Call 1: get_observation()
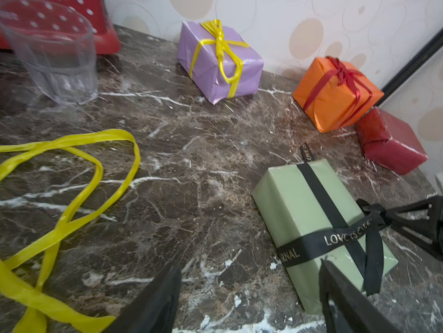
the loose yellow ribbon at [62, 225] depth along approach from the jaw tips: 8.1 cm
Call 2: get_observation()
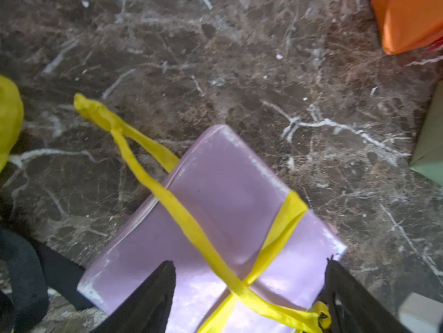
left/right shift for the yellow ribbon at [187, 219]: 3.7 cm left
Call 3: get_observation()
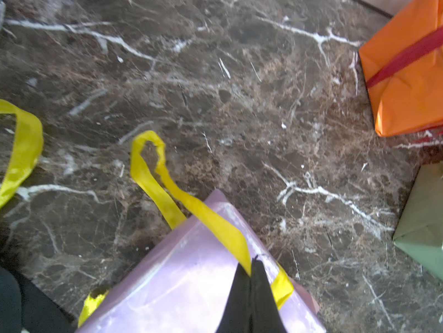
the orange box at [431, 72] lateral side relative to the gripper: right
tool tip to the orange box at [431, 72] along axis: 16.9 cm
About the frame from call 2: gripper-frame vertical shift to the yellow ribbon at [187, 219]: 1.2 cm up
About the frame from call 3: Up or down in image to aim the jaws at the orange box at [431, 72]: up
